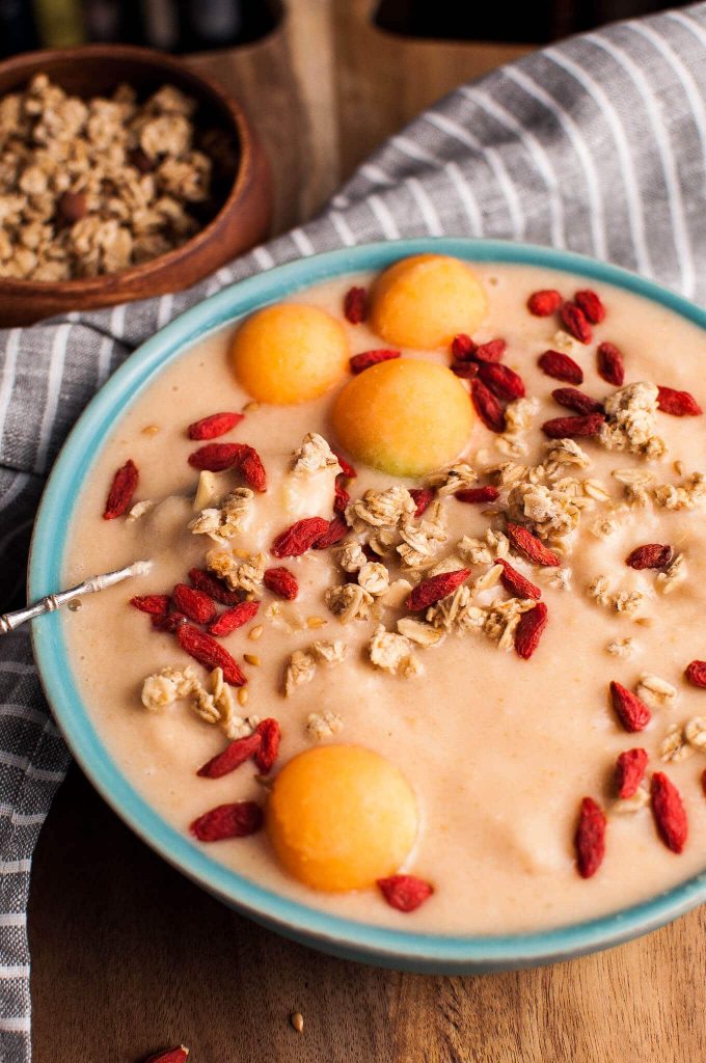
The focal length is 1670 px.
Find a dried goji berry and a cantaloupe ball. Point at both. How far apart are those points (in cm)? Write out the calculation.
Dried goji berry: at (669, 812), depth ≈ 30.7 cm
Cantaloupe ball: at (342, 817), depth ≈ 30.5 cm
Offset in the image plane ≈ 6.0 cm
Depth offset = 30.7 - 30.5 = 0.2 cm
Distance = √(offset in the image plane² + depth offset²) = √(6.0² + 0.2²) = 6.0 cm
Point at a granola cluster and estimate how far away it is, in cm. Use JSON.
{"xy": [197, 699], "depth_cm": 32.2}
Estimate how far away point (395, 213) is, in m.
0.421
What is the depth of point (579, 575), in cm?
33.6
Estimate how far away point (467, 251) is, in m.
0.383
